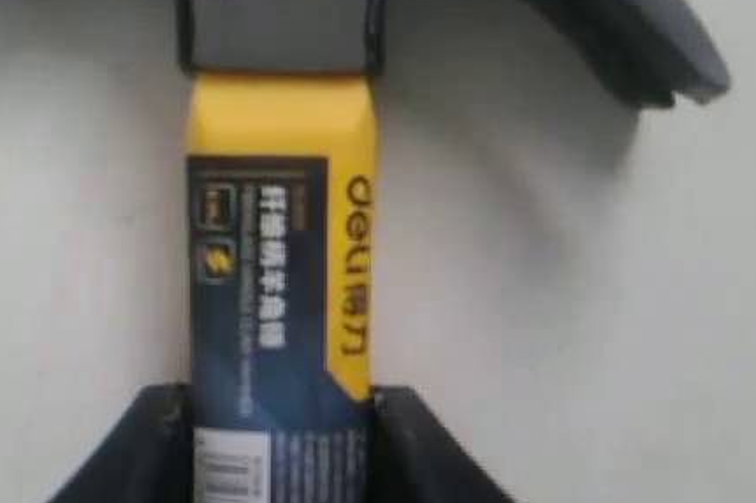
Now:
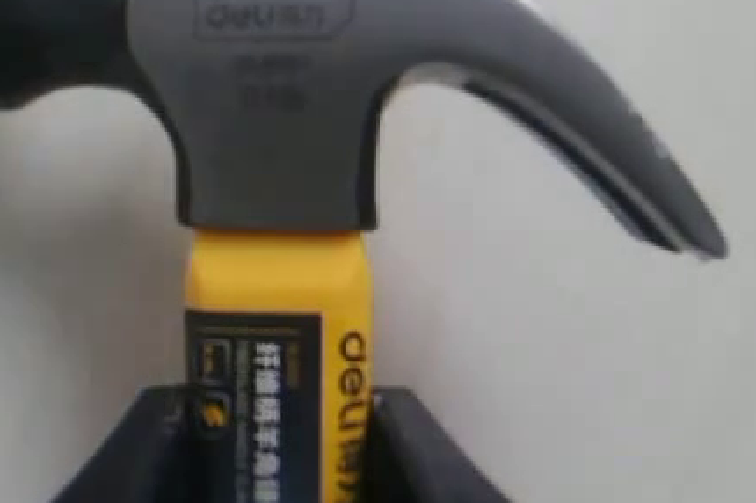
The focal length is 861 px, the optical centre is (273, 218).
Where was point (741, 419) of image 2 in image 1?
out of view
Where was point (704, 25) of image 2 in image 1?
out of view
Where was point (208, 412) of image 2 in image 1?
moved
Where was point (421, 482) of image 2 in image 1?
on the gripper
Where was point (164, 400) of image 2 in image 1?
on the gripper
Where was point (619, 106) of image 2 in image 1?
moved
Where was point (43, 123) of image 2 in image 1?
out of view
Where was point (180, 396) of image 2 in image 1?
on the gripper
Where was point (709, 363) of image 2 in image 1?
out of view
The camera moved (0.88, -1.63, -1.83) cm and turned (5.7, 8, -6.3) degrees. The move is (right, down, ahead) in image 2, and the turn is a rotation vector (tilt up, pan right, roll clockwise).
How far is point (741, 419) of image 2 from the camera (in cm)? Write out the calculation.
Match in image 1: out of view, so can't triangulate
Depth by eye ≈ 16.0 cm
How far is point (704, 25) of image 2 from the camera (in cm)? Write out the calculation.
Match in image 1: out of view, so can't triangulate
Depth by eye ≈ 16.5 cm
